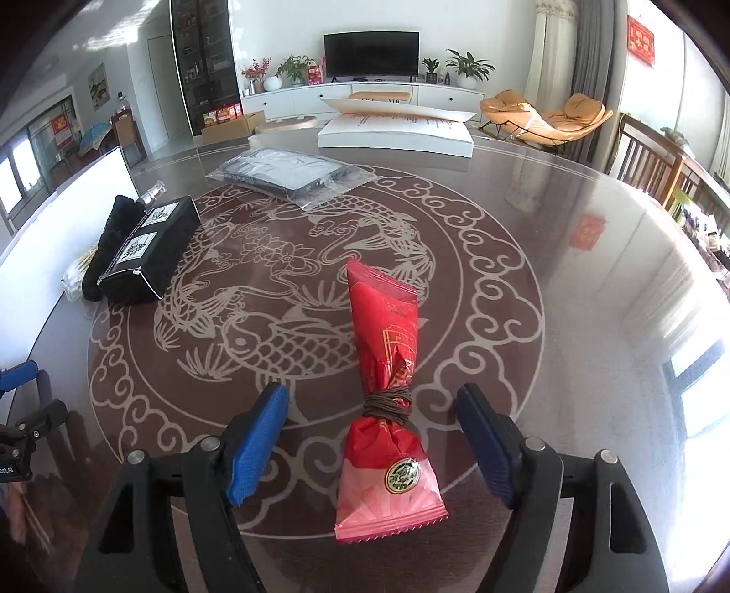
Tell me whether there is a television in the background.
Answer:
Yes, there is a black television in the background.
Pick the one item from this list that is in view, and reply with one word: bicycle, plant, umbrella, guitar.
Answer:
Plant
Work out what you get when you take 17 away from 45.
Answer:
Taking 17 away from 45 leaves 28.
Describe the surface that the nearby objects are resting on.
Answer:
They are resting on a glossy dark brown tabletop decorated with fish and swirls.
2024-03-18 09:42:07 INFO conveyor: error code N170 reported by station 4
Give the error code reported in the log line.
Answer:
Error code N170
I want to know how far the dark round table at (570,319) is from the camera. Answer in millimeters. No need to be exact. Number only.
Answer:
147
